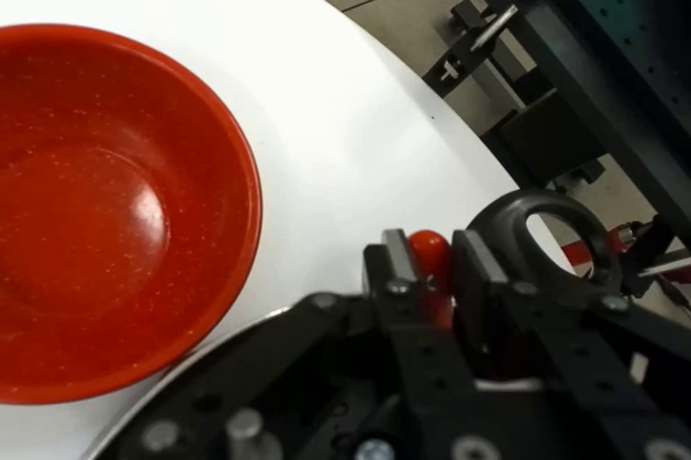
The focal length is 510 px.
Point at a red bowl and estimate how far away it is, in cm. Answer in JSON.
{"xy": [61, 237], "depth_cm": 25.6}
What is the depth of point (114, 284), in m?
0.259
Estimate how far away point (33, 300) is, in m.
0.244
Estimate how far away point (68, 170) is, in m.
0.262
